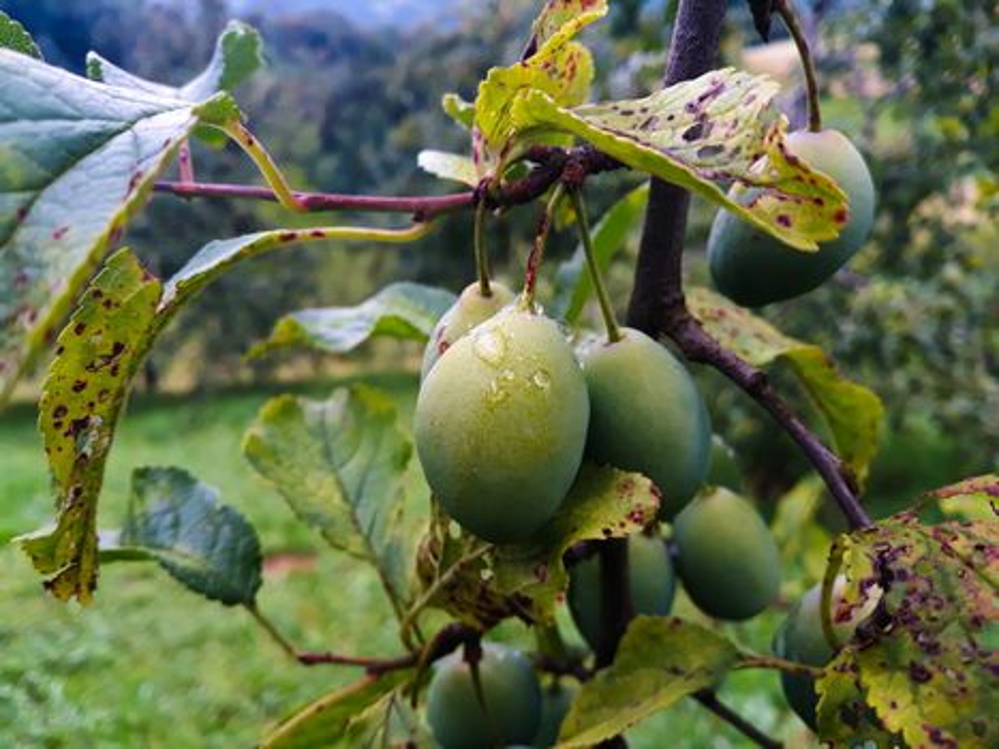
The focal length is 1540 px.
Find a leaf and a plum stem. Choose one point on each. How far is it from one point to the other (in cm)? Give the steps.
Leaf: pixel (90, 414), depth ≈ 26.0 cm
Plum stem: pixel (593, 266), depth ≈ 28.4 cm
Difference in the image plane ≈ 9.1 cm
Depth difference = 28.4 - 26.0 = 2.4 cm
Straight-line distance = sqrt(difference in the image plane^2 + depth difference^2) = sqrt(9.1^2 + 2.4^2) = 9.4 cm
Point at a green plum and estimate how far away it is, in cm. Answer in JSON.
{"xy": [503, 424], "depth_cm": 25.9}
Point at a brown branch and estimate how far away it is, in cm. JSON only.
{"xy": [437, 202], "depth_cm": 29.2}
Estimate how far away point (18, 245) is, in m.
0.215
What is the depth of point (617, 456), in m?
0.289
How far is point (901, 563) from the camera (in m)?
0.271
